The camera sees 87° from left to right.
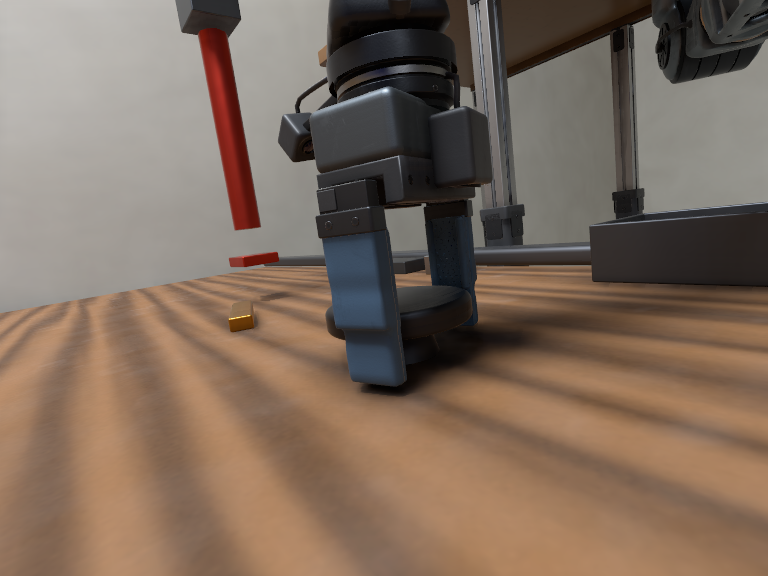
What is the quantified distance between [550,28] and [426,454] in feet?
3.606

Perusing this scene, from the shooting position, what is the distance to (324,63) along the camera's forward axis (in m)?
0.968

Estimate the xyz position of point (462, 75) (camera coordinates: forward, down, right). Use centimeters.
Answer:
(118.2, -61.6, 22.8)

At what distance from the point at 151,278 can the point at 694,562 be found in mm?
1291

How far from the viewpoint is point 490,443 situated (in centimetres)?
14.4

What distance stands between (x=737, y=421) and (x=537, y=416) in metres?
0.063

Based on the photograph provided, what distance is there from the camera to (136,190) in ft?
3.684

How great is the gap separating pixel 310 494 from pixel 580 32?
1.206 m

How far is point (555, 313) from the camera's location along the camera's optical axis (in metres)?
0.301

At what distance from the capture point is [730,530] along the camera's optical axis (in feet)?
0.314

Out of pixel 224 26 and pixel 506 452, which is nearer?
pixel 506 452

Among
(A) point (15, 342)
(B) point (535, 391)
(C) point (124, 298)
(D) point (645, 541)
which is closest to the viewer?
(D) point (645, 541)

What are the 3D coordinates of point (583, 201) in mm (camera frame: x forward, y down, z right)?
(2636, -559, 1289)

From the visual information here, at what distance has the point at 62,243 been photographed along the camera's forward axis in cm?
103.0

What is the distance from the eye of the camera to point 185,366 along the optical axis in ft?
0.960

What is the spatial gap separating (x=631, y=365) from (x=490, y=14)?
635 millimetres

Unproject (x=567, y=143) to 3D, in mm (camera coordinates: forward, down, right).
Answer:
(2487, -881, 1119)

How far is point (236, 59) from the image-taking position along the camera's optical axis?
4.173 ft

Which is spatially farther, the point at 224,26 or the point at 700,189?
the point at 700,189

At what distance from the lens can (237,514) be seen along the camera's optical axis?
125 millimetres

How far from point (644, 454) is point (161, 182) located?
1303 millimetres

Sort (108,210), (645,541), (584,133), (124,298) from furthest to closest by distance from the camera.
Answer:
(584,133) → (108,210) → (124,298) → (645,541)

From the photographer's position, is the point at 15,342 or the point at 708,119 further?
the point at 708,119
